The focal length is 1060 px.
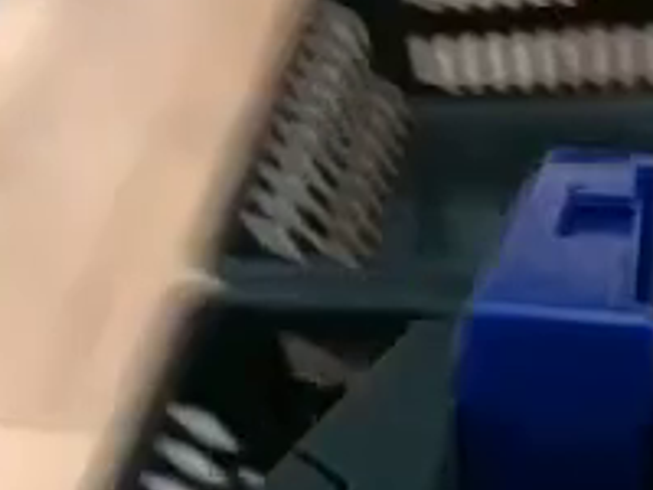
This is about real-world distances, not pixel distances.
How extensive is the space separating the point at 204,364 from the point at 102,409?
2.59 inches

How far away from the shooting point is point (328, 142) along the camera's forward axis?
249 mm

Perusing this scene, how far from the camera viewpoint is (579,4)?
255 millimetres

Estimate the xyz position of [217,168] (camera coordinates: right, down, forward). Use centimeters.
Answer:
(-3.0, -2.2, 29.8)

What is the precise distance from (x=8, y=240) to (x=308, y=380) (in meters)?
0.133

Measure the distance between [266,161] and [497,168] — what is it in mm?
70

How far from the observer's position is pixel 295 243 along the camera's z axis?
0.232 metres

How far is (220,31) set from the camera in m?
0.340

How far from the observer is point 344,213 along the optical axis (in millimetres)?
252

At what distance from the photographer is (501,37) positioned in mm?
268

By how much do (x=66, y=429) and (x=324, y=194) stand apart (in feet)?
0.266

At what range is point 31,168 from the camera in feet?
1.051

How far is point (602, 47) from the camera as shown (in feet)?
0.855

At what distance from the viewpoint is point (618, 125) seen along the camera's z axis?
0.858 feet

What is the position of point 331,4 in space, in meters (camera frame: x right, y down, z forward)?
(0.002, -0.059, 0.257)

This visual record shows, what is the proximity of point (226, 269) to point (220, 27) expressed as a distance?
158mm

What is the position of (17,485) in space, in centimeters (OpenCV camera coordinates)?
(-6.8, 5.3, 24.8)
